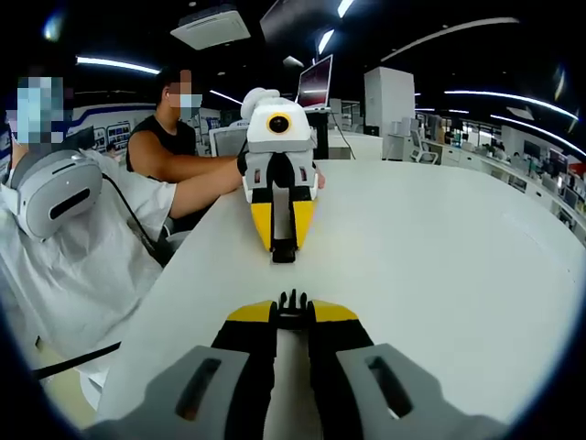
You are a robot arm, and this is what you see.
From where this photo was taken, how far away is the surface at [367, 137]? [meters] About 1.792 m.
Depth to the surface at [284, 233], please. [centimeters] Somewhere near 21.7 cm.
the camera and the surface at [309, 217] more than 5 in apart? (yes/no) Yes
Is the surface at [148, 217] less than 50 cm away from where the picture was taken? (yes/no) Yes
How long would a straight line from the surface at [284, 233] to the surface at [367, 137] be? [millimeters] Looks like 1970 mm.
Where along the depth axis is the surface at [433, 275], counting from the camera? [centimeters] 13.4 cm, roughly.
